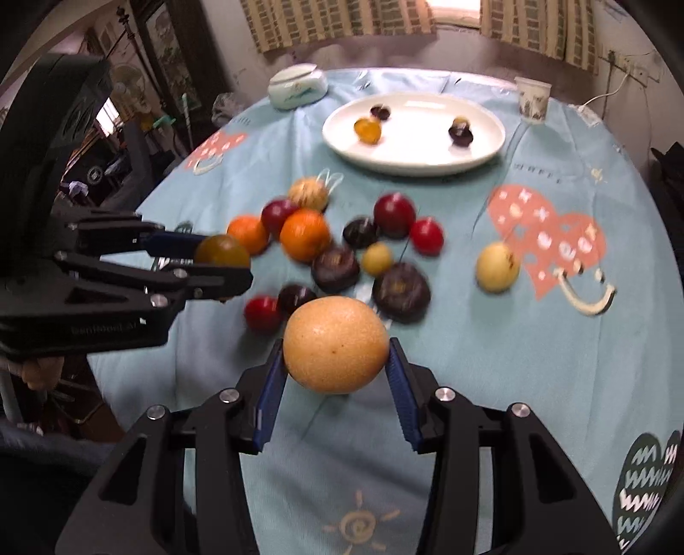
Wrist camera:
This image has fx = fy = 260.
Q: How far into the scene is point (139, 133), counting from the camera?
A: around 130.9 centimeters
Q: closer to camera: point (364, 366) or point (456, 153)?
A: point (364, 366)
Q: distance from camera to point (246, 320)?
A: around 20.1 centimeters
